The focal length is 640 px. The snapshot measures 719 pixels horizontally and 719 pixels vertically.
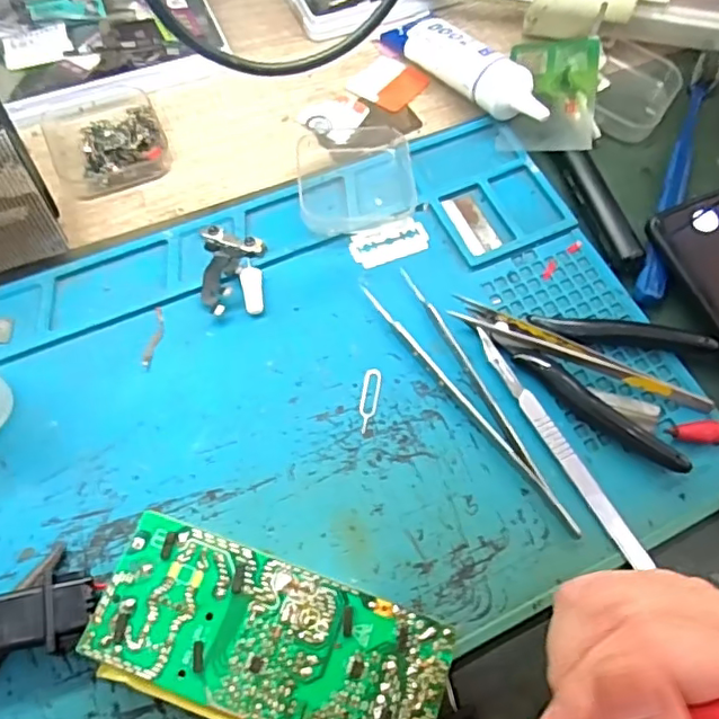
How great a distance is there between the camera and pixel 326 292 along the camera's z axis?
0.335 meters

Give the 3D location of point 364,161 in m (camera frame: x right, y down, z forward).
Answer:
(0.003, -0.113, 0.368)

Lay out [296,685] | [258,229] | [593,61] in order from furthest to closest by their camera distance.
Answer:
[593,61] → [258,229] → [296,685]

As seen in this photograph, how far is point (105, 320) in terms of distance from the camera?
0.320 m

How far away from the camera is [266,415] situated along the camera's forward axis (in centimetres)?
30.4

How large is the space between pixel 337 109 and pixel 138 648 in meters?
0.308

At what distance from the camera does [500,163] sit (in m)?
0.373

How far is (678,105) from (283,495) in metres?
0.336

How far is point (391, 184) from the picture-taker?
1.187ft

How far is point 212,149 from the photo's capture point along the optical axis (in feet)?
1.240

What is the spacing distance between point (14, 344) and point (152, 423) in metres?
0.081

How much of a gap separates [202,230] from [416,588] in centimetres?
21.0

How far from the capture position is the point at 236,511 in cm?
28.6

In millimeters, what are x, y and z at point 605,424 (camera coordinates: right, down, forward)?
(118, 31, 308)

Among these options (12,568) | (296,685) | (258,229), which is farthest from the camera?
(258,229)

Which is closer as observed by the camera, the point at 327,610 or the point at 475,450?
the point at 327,610

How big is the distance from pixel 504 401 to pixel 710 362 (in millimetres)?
114

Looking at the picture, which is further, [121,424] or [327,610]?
[121,424]

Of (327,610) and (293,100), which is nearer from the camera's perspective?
(327,610)

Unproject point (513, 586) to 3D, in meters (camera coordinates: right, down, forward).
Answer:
(0.066, 0.098, 0.278)

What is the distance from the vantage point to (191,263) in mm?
335

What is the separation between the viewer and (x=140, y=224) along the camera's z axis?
35.4 centimetres

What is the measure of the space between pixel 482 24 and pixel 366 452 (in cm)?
30.8
